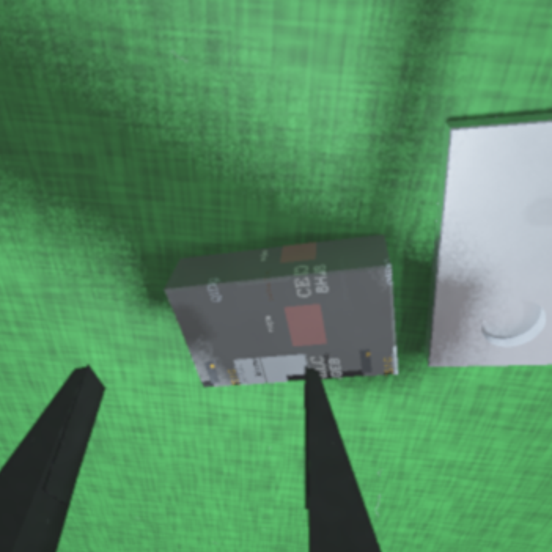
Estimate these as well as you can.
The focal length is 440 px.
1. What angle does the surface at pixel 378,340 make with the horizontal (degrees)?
0°
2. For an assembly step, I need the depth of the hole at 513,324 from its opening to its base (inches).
0.2 inches
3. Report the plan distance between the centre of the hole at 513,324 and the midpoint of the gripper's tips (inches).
4.3 inches
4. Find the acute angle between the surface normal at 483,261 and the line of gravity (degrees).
0°
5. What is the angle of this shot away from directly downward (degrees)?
34°
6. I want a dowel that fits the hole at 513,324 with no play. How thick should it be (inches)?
0.9 inches
